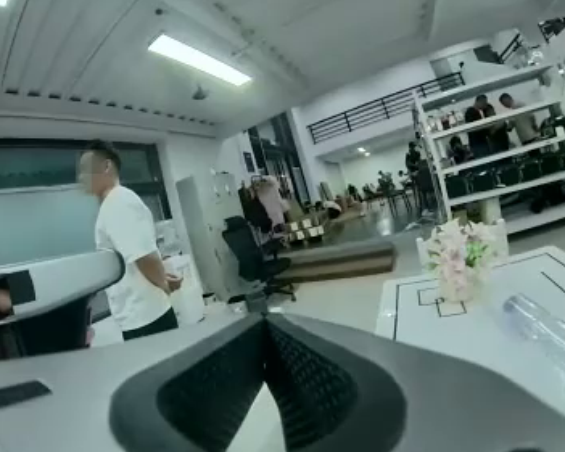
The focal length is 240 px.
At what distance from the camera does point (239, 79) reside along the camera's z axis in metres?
2.178

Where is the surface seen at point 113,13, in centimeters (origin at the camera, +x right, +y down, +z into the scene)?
(-126.7, -156.3, 115.8)

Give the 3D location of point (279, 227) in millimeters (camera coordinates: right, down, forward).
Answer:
(-64, 36, 4933)

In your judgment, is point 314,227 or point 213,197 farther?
point 314,227

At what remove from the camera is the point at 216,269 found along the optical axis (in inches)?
124.98

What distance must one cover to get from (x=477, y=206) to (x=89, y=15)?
433.7 cm

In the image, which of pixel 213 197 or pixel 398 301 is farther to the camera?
pixel 213 197

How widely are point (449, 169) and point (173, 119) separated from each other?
382.6 centimetres

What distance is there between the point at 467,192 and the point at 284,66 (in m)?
2.676

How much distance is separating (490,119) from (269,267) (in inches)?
120.51

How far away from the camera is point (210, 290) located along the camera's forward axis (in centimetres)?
328.8

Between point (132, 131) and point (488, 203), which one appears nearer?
point (488, 203)

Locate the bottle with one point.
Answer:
(544, 327)

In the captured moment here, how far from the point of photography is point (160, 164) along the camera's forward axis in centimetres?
337.1

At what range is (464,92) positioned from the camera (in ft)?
7.002

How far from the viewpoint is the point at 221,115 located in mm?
3758

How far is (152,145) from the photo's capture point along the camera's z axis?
3338 millimetres

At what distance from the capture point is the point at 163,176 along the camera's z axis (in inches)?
132.45
